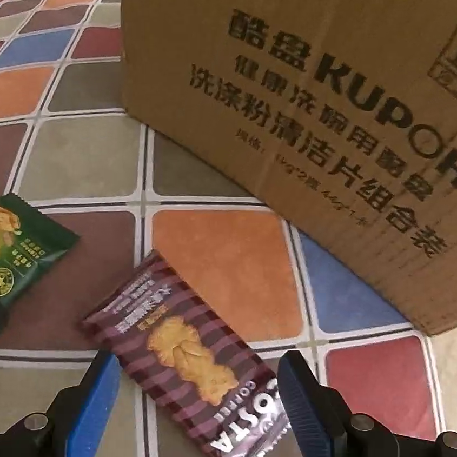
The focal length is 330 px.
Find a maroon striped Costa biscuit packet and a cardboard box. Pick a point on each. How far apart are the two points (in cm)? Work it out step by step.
Maroon striped Costa biscuit packet: at (171, 342), depth ~ 12.6 cm
Cardboard box: at (306, 42), depth ~ 9.0 cm
Difference across the image ~ 11.5 cm
Depth difference = 12.6 - 9.0 = 3.6 cm
Distance = sqrt(difference across the image**2 + depth difference**2) = sqrt(11.5**2 + 3.6**2) = 12.1 cm
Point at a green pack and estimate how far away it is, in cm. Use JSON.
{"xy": [14, 242], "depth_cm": 13.5}
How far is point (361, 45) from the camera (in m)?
0.078
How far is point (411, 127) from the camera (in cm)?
8.6
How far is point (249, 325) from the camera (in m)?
0.144
